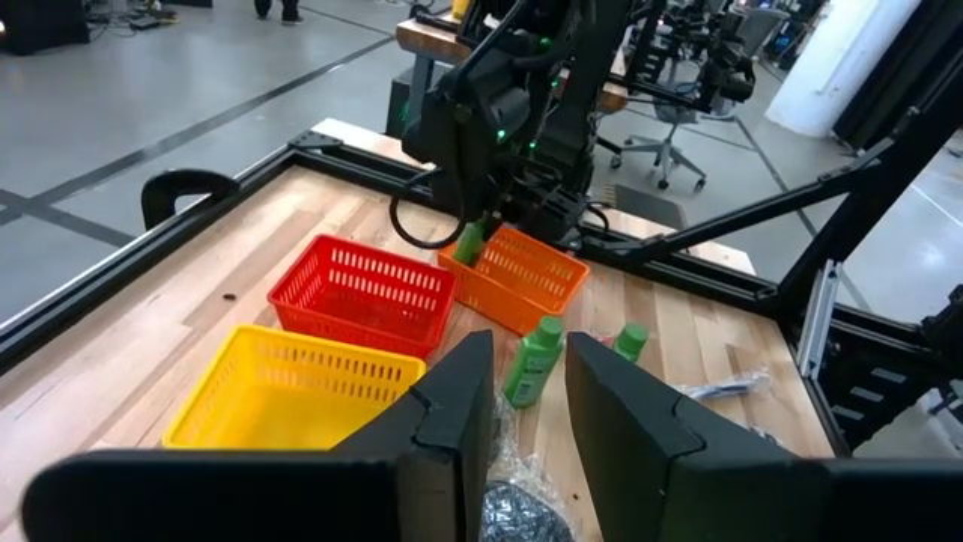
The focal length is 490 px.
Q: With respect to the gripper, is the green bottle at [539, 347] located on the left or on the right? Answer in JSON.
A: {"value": "right"}
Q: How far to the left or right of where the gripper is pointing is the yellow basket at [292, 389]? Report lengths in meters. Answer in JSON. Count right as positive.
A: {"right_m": -0.171}
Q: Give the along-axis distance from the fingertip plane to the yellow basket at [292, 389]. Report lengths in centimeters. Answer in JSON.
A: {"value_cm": 25.0}
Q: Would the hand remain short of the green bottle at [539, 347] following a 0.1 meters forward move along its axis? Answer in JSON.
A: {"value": true}
